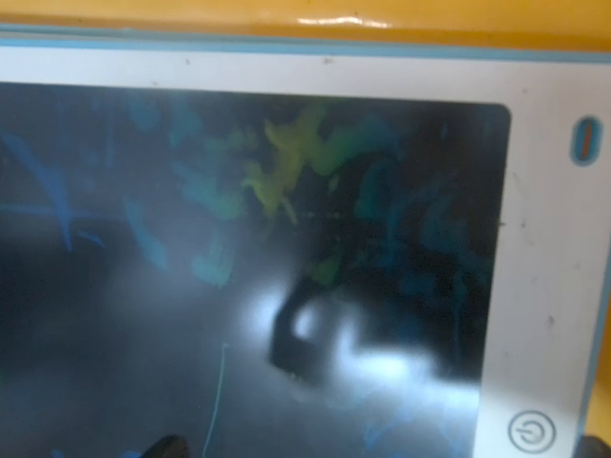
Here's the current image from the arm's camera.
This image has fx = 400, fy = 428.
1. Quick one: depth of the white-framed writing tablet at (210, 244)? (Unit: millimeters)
121 millimeters
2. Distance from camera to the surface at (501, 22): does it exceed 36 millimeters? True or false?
True
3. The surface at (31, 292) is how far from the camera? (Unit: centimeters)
14.6 centimeters
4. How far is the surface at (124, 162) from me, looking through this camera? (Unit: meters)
0.119 meters
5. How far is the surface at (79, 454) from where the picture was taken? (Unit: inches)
6.4 inches
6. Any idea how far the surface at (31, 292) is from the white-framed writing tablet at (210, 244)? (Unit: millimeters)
65 millimeters
